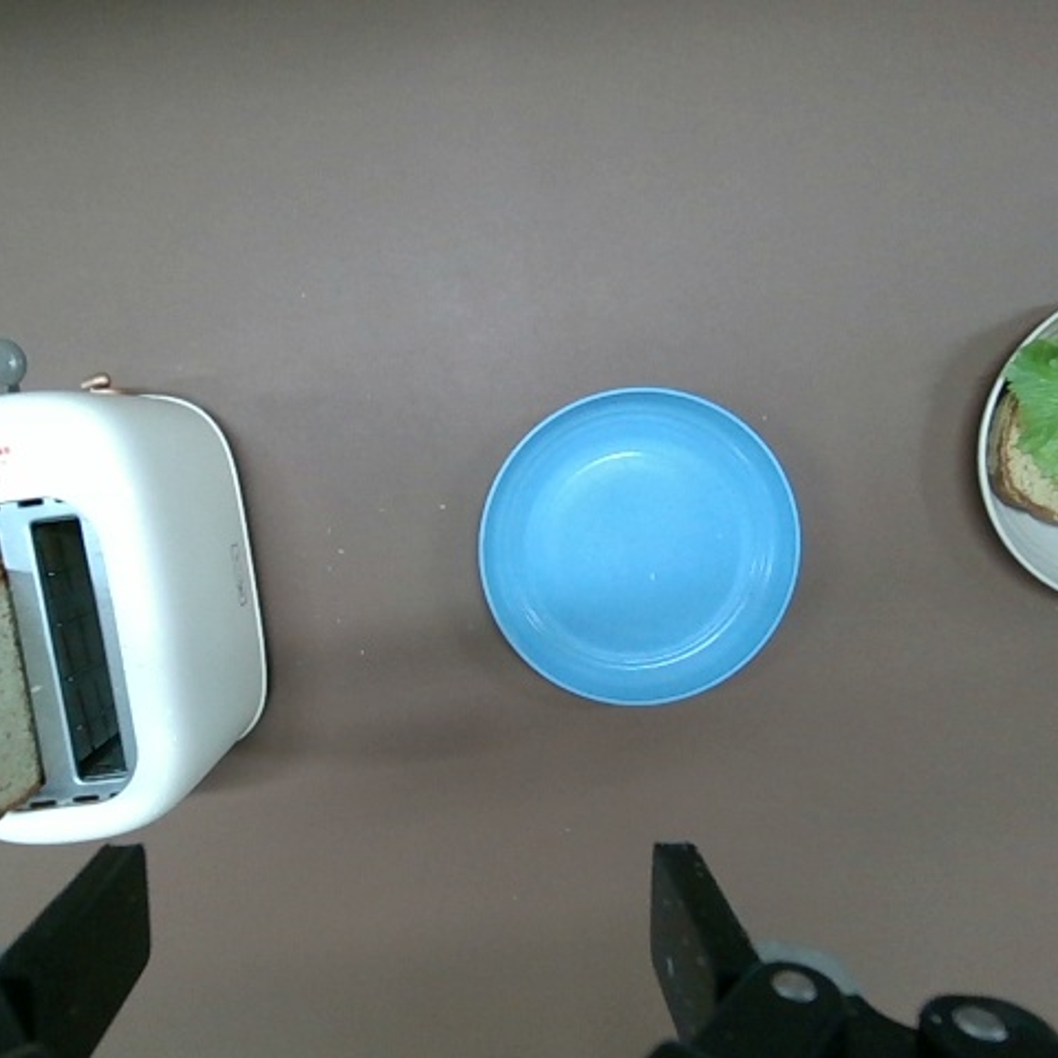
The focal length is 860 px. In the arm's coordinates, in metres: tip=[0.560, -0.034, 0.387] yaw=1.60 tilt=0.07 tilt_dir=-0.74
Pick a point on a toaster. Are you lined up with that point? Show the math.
Toaster: pixel (186, 598)
Where the gripper would land: (472, 549)
Offset right in the image ≈ -0.141 m
Offset up in the image ≈ -0.003 m
Image right, in the arm's axes = (cos(yaw), sin(yaw)) = (cos(1.60), sin(1.60)) = (-0.029, 1.000)
Image up, in the arm's axes = (-sin(yaw), cos(yaw)) = (-1.000, -0.029)
Move = offset right × image right + offset up × image up = -0.141 × (-0.029, 1.000) + (-0.003) × (-1.000, -0.029) = (0.007, -0.141) m
New position = tip + move = (0.560, -0.034) + (0.007, -0.141) = (0.567, -0.175) m
Length of the move = √(0.007² + (-0.141)²) = 0.141 m
Lined up (within 0.02 m)? 0.141 ≥ 0.02, so no
